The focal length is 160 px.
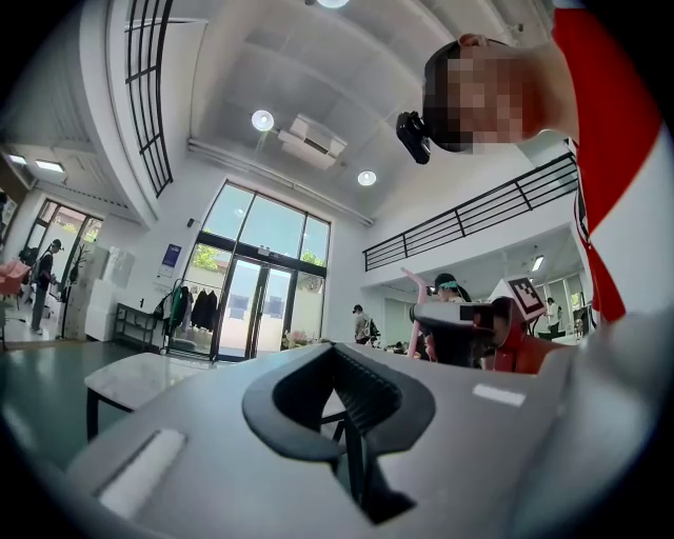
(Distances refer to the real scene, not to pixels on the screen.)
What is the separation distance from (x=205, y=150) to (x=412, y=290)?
7524 millimetres

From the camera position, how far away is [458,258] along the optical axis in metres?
2.900

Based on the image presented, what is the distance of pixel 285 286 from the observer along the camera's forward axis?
13.018ft

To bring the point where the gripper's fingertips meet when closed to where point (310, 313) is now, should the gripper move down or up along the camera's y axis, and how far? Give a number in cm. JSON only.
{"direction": "down", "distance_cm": 118.3}

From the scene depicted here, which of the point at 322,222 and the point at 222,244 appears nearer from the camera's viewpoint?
the point at 222,244

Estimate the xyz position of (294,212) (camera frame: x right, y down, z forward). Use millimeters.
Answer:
(-1299, -1732, 4743)

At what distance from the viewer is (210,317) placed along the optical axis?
2.409 meters

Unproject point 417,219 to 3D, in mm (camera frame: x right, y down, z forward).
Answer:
(2251, -1321, 4004)

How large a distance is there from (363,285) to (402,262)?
4.951ft

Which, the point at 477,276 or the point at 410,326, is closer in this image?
the point at 477,276

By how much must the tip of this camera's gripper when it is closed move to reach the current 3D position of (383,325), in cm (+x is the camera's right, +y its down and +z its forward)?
(165.8, 198.6, 510.0)

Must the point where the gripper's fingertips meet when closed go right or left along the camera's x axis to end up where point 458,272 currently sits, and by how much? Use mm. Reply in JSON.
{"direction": "right", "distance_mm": 3179}

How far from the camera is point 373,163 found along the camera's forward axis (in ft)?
14.818

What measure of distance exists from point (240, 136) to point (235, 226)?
9.290 feet

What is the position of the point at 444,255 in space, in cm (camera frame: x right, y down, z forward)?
(246.0, -27.1, 317.3)

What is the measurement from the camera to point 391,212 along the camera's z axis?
16.076 feet

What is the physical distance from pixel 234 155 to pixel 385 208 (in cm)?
481.4

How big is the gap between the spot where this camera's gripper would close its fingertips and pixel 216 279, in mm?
3916

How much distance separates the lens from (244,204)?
3.813 metres

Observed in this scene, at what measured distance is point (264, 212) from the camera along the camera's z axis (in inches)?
163.34

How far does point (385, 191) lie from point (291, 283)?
4.543 metres

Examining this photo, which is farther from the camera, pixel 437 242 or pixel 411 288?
pixel 411 288

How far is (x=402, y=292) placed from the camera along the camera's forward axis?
20.540 ft

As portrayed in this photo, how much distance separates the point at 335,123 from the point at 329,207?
2.563m

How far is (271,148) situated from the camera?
12.871 ft
